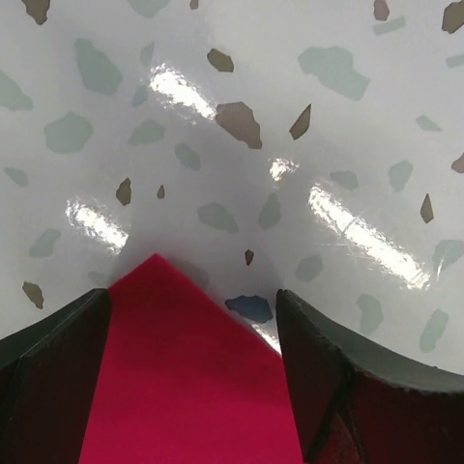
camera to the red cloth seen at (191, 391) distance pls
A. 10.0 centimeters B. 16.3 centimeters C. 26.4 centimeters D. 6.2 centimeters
B. 16.3 centimeters
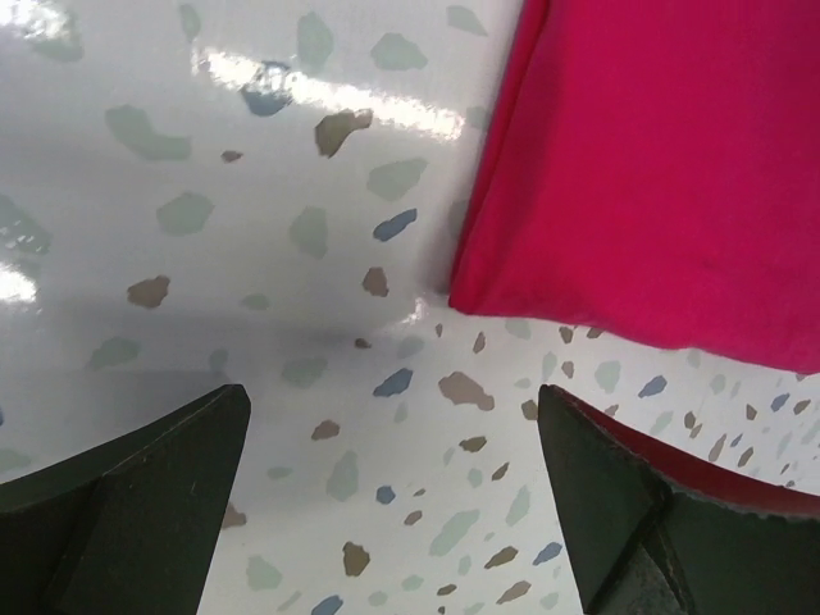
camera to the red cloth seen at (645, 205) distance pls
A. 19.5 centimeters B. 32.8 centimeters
A. 19.5 centimeters
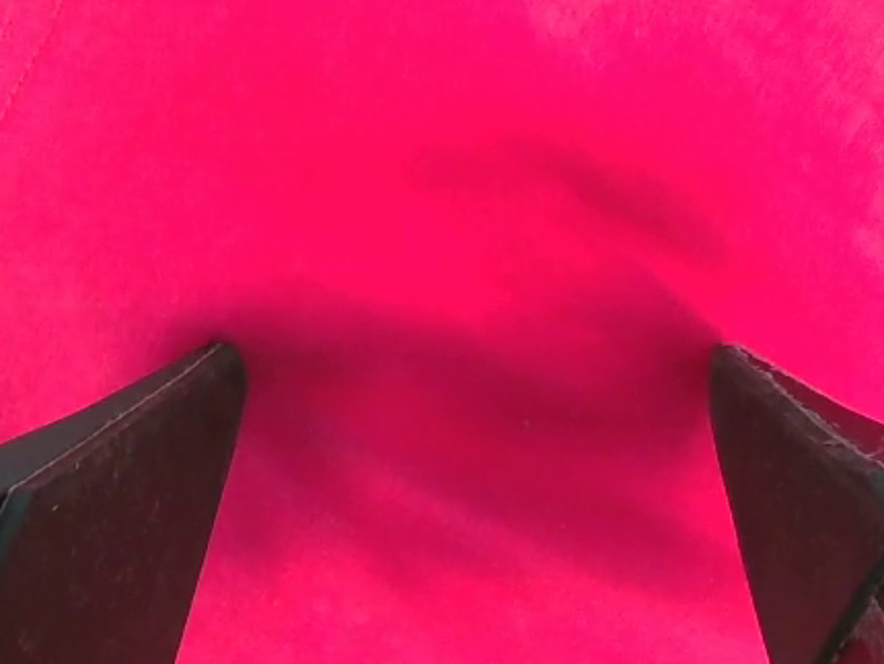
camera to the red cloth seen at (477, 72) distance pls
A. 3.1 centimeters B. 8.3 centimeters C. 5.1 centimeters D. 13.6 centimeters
D. 13.6 centimeters
